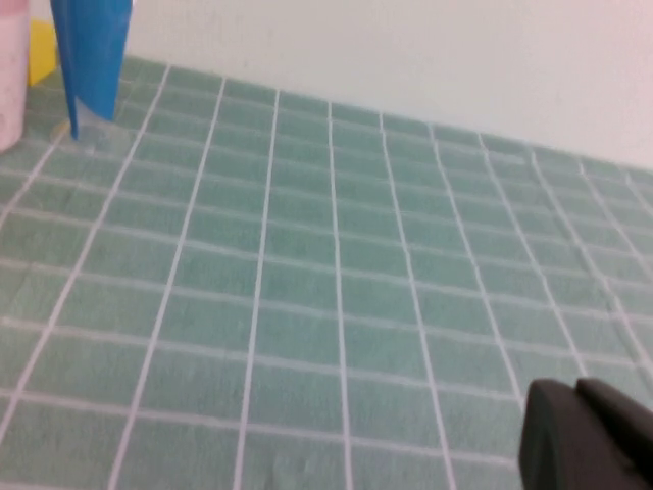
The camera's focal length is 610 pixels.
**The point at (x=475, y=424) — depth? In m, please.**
0.320 m

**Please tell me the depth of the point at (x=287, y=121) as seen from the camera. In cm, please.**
53.8 cm

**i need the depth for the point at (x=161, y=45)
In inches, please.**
22.2 in

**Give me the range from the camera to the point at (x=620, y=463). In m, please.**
0.083 m

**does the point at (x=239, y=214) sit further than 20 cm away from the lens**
Yes

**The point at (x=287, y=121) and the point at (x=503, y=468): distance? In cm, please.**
34.3 cm

